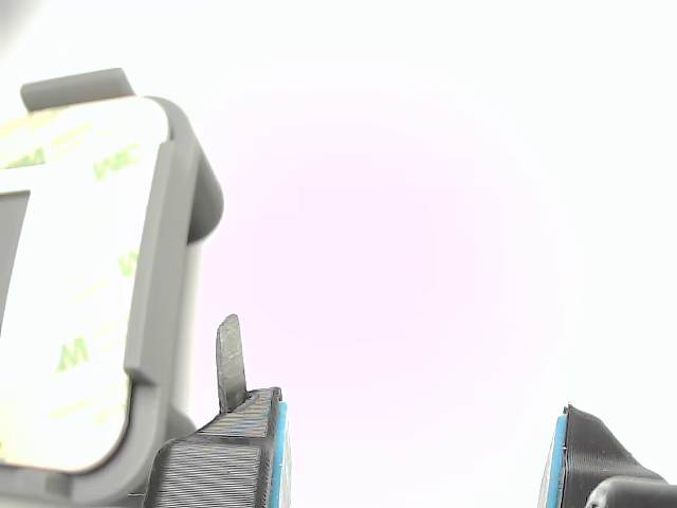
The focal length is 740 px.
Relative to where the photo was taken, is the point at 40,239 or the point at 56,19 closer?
the point at 40,239

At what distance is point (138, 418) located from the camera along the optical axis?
24.2cm

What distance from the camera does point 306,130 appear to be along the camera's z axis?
13.79 inches

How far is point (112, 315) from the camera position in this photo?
25.3 centimetres

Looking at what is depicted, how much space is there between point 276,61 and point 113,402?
210 millimetres

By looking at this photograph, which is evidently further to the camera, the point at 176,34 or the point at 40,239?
the point at 176,34

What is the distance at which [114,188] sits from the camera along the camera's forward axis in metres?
0.28

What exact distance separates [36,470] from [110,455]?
0.03m

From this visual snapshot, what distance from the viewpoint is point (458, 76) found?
35.6 centimetres

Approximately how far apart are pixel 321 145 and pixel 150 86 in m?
0.11

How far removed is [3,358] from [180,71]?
19.4 cm

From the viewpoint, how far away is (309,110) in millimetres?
355

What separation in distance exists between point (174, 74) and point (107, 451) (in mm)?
222

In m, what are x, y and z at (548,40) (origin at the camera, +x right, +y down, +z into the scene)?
(0.107, -0.124, 0.361)

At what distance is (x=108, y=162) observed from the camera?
0.29 meters

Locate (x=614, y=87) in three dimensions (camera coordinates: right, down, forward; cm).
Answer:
(13.7, -9.5, 34.3)

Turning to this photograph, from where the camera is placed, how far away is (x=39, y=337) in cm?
25.4

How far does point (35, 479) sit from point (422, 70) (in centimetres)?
26.7

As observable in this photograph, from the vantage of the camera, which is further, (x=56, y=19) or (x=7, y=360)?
(x=56, y=19)

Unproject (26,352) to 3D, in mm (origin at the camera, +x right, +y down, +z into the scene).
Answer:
(-123, 32, 251)

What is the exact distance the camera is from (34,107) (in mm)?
305
